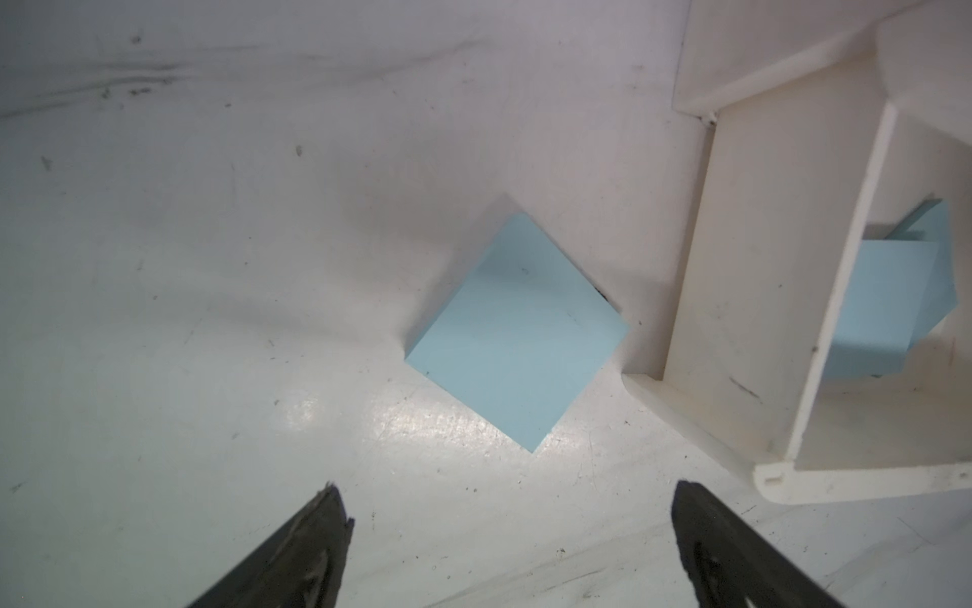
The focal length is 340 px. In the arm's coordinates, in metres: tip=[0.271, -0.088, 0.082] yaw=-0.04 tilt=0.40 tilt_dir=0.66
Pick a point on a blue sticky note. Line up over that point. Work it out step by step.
Blue sticky note: at (521, 338)
Where the gripper would land: (461, 400)
Gap right in the image ≈ 0.028 m
Gap up in the image ≈ 0.023 m
Image right, in the arm's axes = (cos(yaw), sin(yaw)) = (cos(-0.04), sin(-0.04)) = (0.999, -0.040)
Image up, in the arm's axes = (-sin(yaw), cos(yaw)) = (0.040, 0.999)
Move = gap right × image right + gap up × image up = 0.028 × (0.999, -0.040) + 0.023 × (0.040, 0.999) = (0.029, 0.022) m
Target = tip + move = (0.271, -0.088) + (0.029, 0.022) = (0.300, -0.066) m
Length of the move = √(0.029² + 0.022²) = 0.036 m
Lined up to begin with (within 0.02 m)? 0.036 ≥ 0.02, so no
